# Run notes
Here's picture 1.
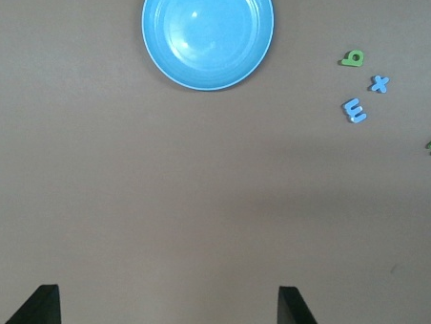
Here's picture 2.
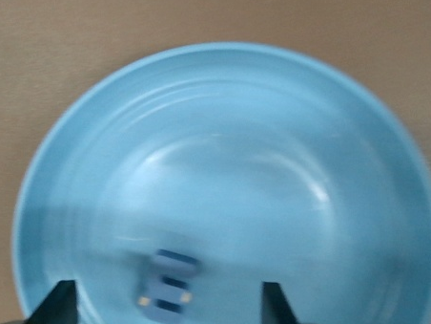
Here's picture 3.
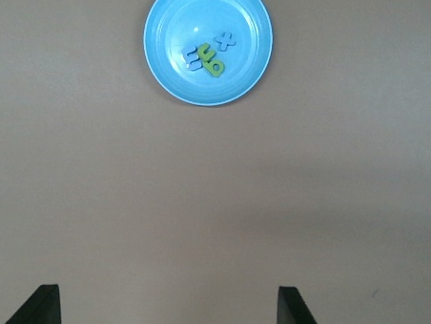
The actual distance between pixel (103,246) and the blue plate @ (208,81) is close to 33.6 cm.
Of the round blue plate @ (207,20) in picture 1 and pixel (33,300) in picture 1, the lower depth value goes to pixel (33,300) in picture 1.
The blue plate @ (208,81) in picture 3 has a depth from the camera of 59.9 cm.
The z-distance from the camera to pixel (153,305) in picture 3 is 65.4 cm.
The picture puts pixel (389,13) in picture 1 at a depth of 59.2 cm.
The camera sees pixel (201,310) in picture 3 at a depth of 65.9 cm.
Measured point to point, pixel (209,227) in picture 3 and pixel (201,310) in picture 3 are 15.7 cm apart.
